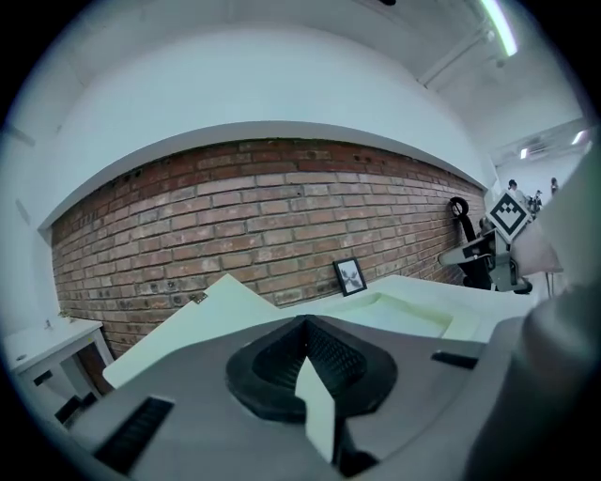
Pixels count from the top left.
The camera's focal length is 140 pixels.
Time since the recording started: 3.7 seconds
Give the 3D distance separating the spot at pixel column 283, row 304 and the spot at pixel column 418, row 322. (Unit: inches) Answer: 17.6
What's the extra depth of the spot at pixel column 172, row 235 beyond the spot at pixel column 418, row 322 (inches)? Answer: 6.3
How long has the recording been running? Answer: The recording has been running for 3.7 seconds.
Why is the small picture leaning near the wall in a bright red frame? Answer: The small picture's frame is actually dark, not bright red.
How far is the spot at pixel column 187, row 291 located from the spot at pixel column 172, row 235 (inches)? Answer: 8.8
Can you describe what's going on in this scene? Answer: A wide, rounded view shows a room with a long brick wall below a white upper section. In front of it are pale surfaces and a small dark-framed picture, with dark equipment and a black-and-white patterned marker off to the right. A grey gripper with a black centre fills the foreground.
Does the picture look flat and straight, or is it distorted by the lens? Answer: Strongly curved, with fisheye distortion
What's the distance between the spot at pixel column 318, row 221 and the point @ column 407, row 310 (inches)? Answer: 17.3
